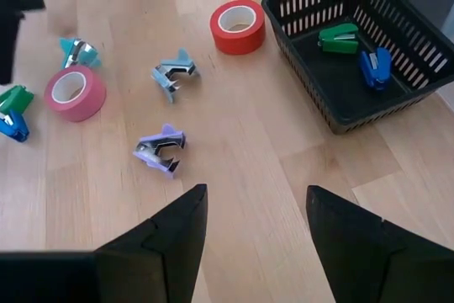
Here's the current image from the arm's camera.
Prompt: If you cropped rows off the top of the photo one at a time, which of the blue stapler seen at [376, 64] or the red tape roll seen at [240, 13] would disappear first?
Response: the red tape roll

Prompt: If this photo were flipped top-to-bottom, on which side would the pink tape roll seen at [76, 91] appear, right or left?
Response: left

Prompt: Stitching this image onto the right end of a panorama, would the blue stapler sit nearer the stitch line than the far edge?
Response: no

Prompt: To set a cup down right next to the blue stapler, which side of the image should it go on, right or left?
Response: right

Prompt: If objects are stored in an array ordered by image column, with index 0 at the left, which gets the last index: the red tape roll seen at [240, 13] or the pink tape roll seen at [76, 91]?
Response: the red tape roll

